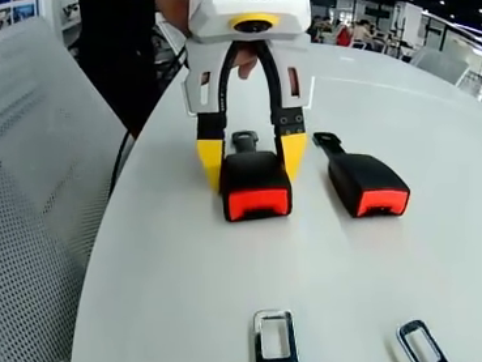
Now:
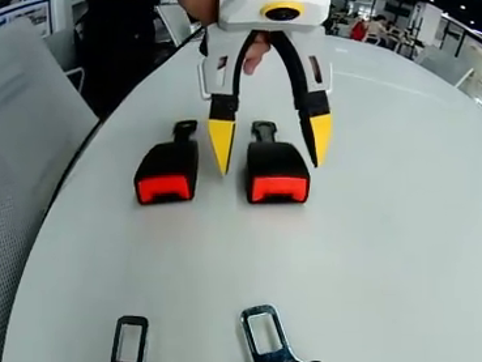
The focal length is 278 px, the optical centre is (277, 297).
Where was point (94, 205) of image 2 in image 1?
[160, 225]
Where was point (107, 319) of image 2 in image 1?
[227, 358]
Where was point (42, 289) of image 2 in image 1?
[114, 329]
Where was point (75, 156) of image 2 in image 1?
[111, 173]
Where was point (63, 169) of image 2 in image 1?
[101, 187]
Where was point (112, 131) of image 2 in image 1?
[150, 146]
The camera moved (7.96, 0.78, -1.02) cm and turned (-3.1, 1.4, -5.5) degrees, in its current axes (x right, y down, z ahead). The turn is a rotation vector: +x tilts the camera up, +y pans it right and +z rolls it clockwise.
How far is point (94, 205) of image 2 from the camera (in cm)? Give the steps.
In image 1: (160, 225)
Lens distortion: too large to triangulate
Depth by eye ≈ 20.9 cm
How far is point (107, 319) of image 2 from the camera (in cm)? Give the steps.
In image 1: (227, 358)
Lens distortion: too large to triangulate
Depth by eye ≈ 16.0 cm
